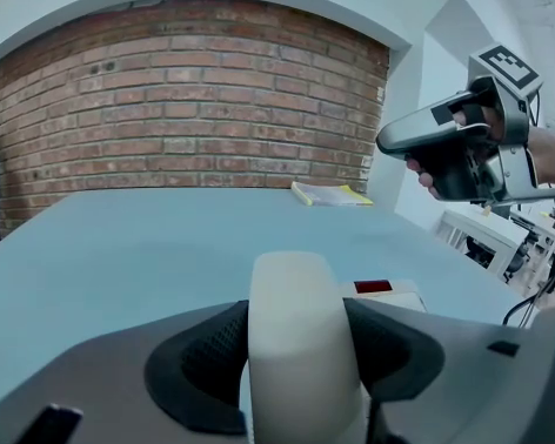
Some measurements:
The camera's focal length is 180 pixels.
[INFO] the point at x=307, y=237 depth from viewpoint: 14.6 in
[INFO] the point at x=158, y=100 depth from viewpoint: 18.0 in
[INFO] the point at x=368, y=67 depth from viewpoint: 20.7 in
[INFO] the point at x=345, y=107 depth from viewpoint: 23.4 in
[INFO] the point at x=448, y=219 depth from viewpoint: 26.9 in
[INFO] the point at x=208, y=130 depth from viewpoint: 21.4 in
